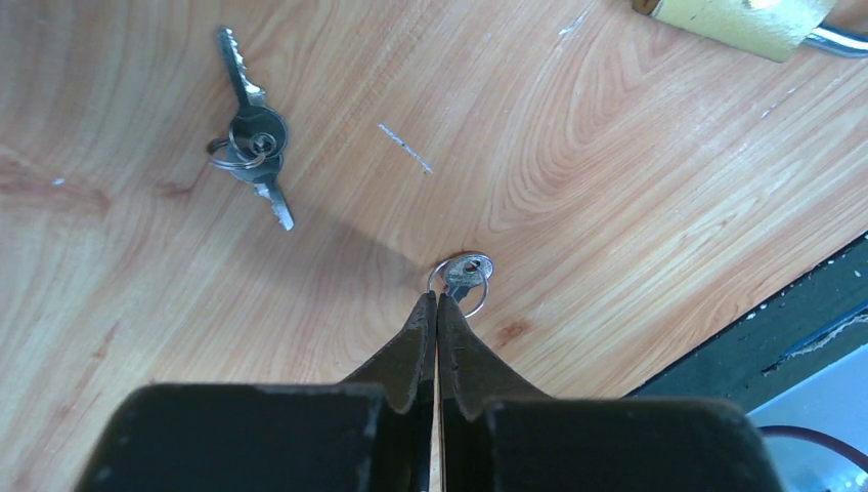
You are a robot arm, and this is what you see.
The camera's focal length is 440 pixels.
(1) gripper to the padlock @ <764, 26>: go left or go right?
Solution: right
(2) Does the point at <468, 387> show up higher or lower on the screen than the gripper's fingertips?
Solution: lower
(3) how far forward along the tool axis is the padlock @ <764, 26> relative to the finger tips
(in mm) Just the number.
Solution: 37
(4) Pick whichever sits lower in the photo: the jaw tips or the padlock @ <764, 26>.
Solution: the jaw tips
